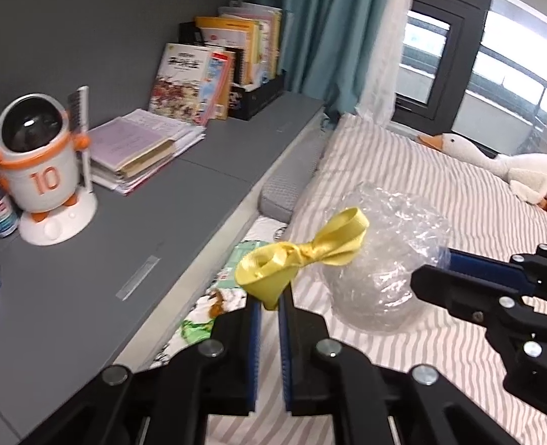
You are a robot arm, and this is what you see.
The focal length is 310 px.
Question: With the point at <340, 234> as zero, what's the depth of the point at <518, 76>, in cm?
Answer: 214.3

Question: From where the camera sits, does the point at <321, 246> lie nearer than the point at <290, 128>?
Answer: yes

Question: Tell me whether the point at <452, 73> is closer to the camera than the point at <284, 326>.
Answer: no

Question: Need depth of the point at <382, 347> from the camera. Use cm.
Answer: 43.9

Question: Using depth, how far is the point at <518, 76> from the point at <321, 246>, in cm?
Answer: 373.5

